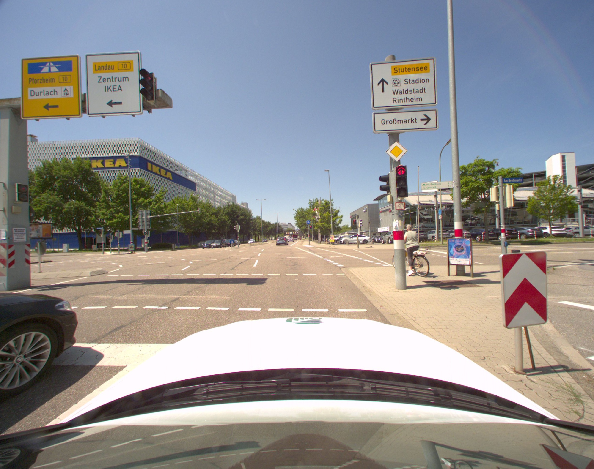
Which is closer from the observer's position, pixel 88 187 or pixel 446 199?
pixel 446 199

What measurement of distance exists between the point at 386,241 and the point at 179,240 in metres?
73.4

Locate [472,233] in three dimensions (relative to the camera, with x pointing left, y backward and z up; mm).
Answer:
(-20706, -26856, -63)

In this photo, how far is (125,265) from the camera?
1356cm

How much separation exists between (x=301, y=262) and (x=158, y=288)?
694 cm

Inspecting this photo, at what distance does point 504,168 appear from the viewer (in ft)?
63.7

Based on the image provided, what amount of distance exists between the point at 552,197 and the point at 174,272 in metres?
35.0

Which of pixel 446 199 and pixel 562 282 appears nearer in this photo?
pixel 562 282

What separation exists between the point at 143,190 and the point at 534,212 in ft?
208

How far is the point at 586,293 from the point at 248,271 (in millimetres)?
9568

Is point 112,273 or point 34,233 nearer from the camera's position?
point 112,273

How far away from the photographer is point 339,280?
7.19m

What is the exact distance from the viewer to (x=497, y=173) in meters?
19.3

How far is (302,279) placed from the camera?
7.61 metres

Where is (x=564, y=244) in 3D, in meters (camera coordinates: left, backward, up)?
(-21.40, -18.10, -0.87)

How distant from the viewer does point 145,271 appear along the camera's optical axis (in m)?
10.3

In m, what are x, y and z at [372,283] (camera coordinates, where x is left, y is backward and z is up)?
(-2.12, -6.60, -1.48)

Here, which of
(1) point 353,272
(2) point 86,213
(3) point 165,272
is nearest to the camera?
(1) point 353,272

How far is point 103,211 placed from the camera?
42040 mm

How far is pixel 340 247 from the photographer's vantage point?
2438 cm

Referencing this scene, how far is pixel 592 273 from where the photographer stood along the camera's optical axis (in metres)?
7.08

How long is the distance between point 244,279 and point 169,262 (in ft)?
29.2

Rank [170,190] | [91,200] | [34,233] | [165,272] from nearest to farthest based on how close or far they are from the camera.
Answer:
[165,272]
[34,233]
[91,200]
[170,190]
